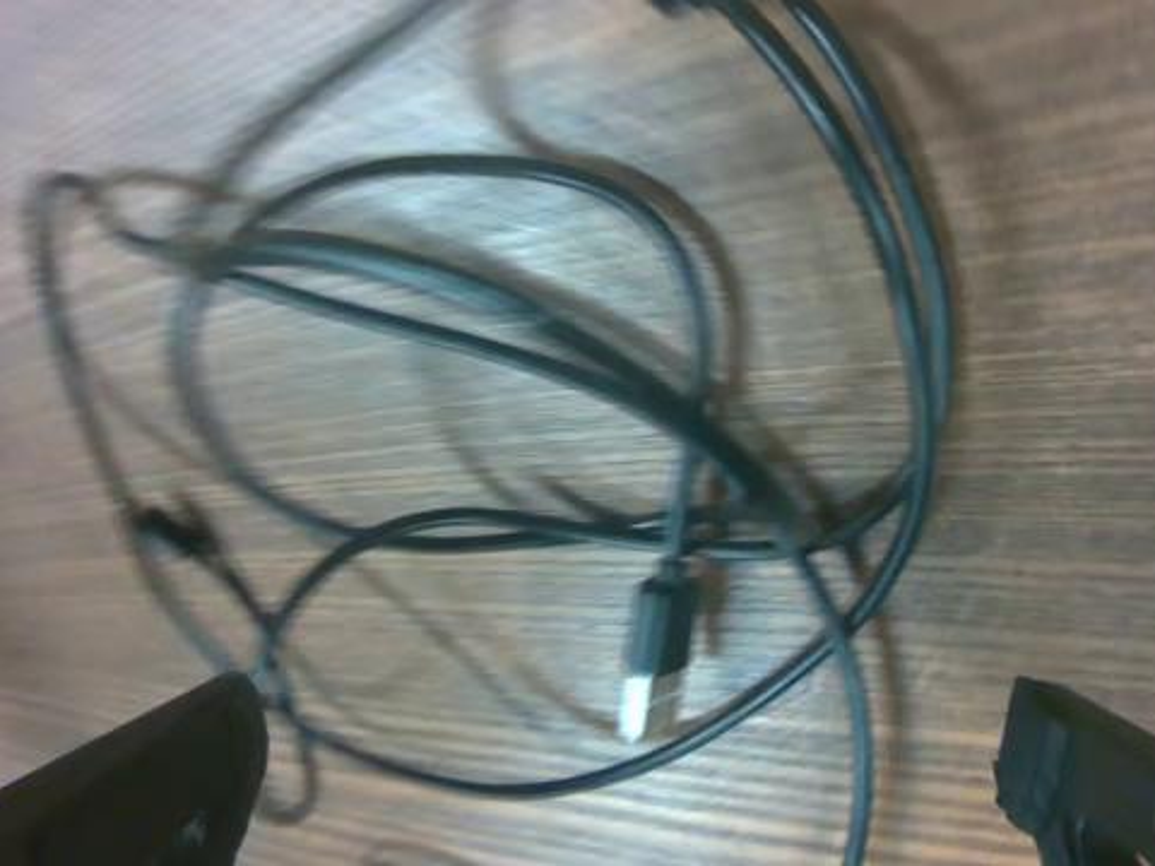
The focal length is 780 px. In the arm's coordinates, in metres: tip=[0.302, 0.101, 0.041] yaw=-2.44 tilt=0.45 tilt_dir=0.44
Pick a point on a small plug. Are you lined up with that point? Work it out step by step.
Small plug: at (665, 592)
Where the gripper would land: (763, 551)
Offset right in the image ≈ -0.014 m
Offset up in the image ≈ -0.008 m
Image right, in the arm's axes = (cos(yaw), sin(yaw)) = (cos(-2.44), sin(-2.44)) = (-0.764, -0.645)
Image up, in the arm's axes = (-sin(yaw), cos(yaw)) = (0.645, -0.764)
Move = offset right · image right + offset up · image up = -0.014 · (-0.764, -0.645) + (-0.008) · (0.645, -0.764) = (0.006, 0.015) m
New position = tip + move = (0.302, 0.101) + (0.006, 0.015) = (0.308, 0.116) m
Length of the move = √(0.006² + 0.015²) = 0.016 m
Lined up (within 0.02 m)? 0.016 < 0.02, so yes
